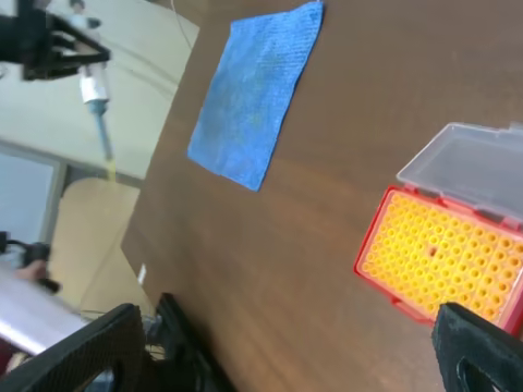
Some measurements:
Does the TCP fall short of the box at [453, 256] after 30 cm along its heading?
A: Yes B: No
B: No
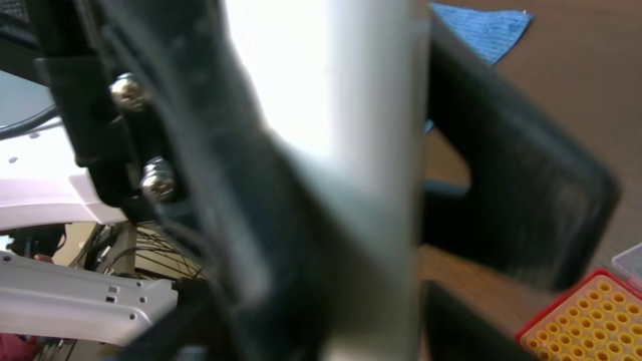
Does the TCP fall short of the tip box at [587, 321] after 3.7 cm along its heading?
A: No B: Yes
B: Yes
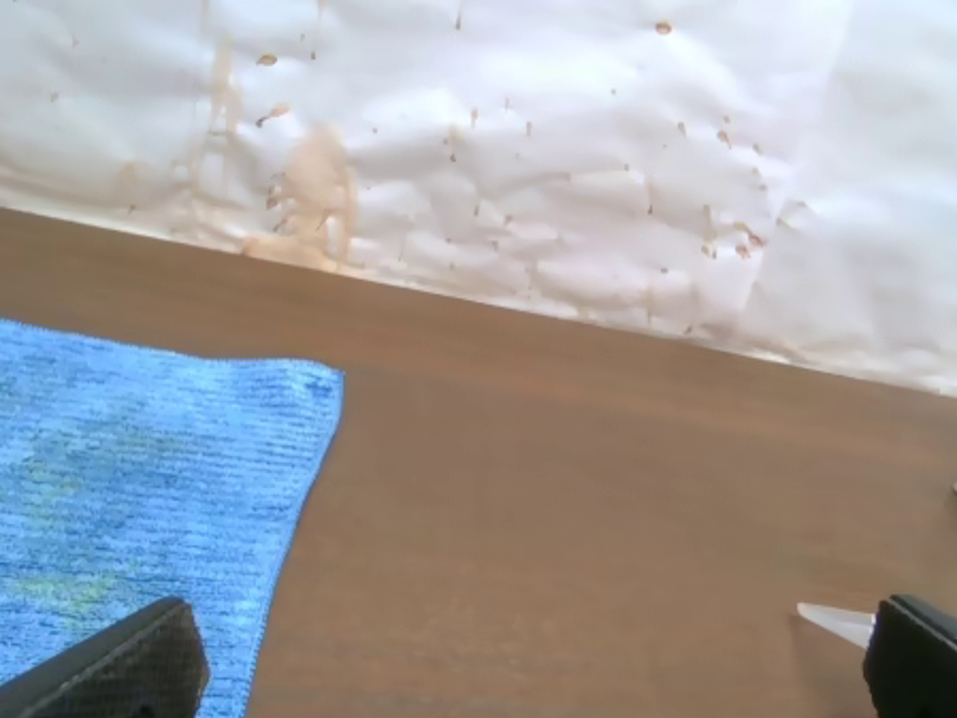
Does the TCP fall short of the cloth at [24, 491] after 35 cm along its heading?
A: Yes B: No
B: No
